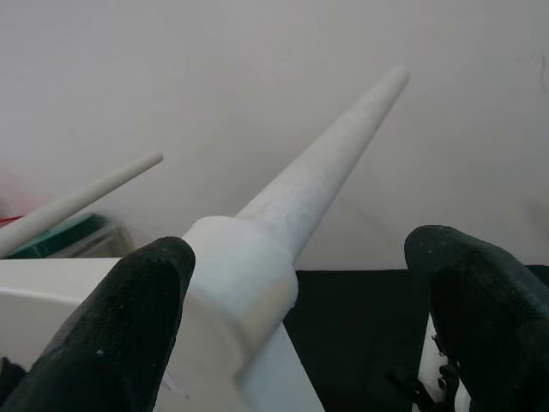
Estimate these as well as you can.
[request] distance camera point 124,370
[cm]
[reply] Approximately 6.1 centimetres.
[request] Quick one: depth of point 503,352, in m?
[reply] 0.064 metres, roughly.
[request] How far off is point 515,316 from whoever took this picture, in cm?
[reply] Looks like 6.2 centimetres.
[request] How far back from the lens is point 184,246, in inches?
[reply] I'd say 3.9 inches.
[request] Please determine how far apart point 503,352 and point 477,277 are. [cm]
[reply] I'd say 1.4 centimetres.
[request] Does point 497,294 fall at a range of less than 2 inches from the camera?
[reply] Nope
